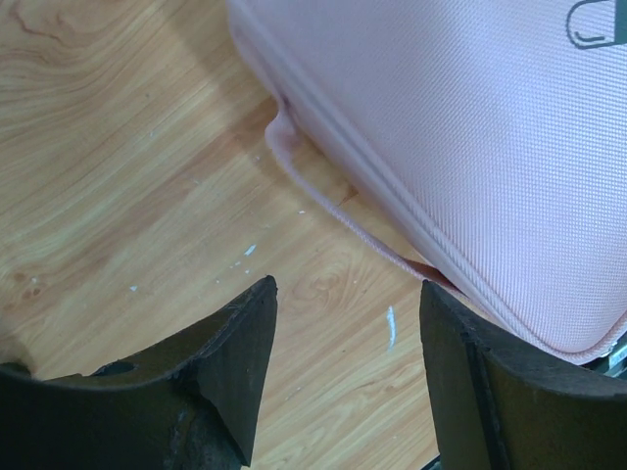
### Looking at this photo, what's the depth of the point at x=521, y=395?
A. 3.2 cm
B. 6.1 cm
B

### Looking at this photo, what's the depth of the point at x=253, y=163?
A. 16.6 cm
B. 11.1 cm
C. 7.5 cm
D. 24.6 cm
D

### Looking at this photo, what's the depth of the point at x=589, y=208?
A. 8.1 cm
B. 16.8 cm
B

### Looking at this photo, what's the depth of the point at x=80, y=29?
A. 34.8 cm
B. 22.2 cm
B

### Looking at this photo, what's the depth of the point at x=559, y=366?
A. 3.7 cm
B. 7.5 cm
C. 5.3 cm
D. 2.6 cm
B

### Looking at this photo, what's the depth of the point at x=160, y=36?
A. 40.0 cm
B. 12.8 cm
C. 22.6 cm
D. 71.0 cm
C

